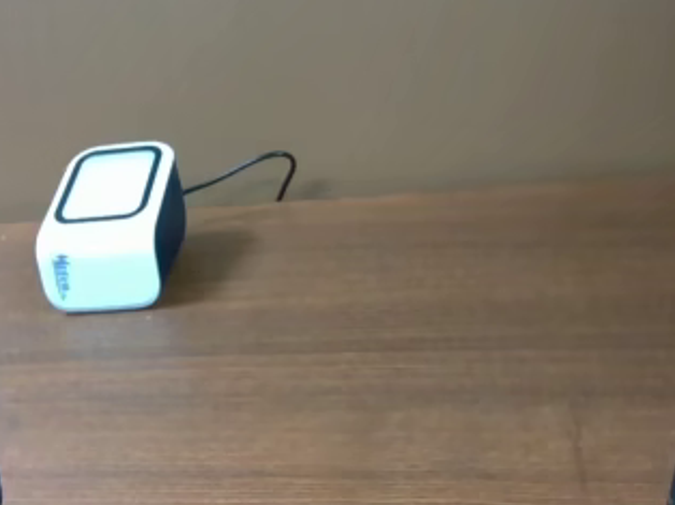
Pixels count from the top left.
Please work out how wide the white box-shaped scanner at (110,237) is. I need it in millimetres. 101
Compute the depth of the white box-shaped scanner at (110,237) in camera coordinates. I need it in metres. 0.488
